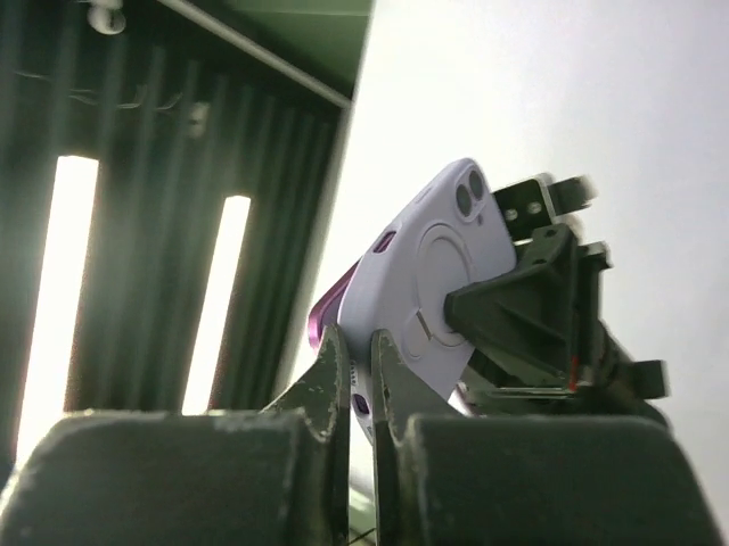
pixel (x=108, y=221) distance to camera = 62.4 inches.
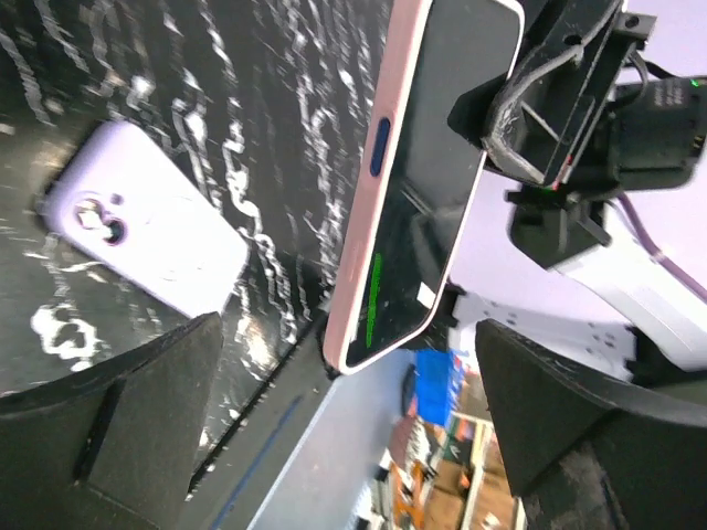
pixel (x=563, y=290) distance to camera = 31.7 inches.
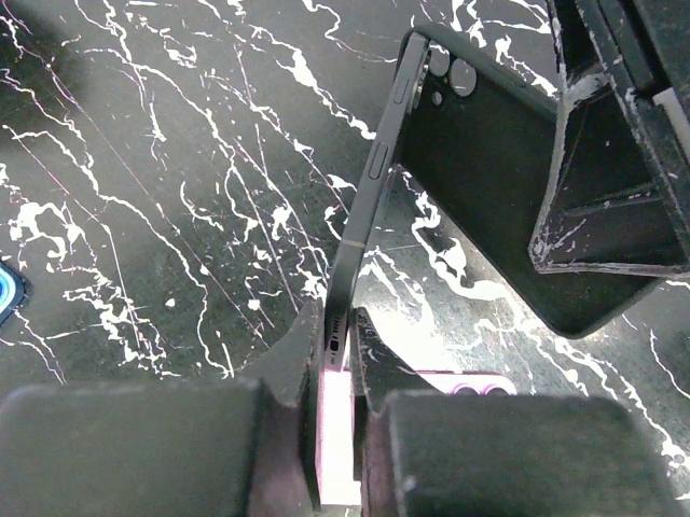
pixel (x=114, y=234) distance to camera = 9.9 inches.
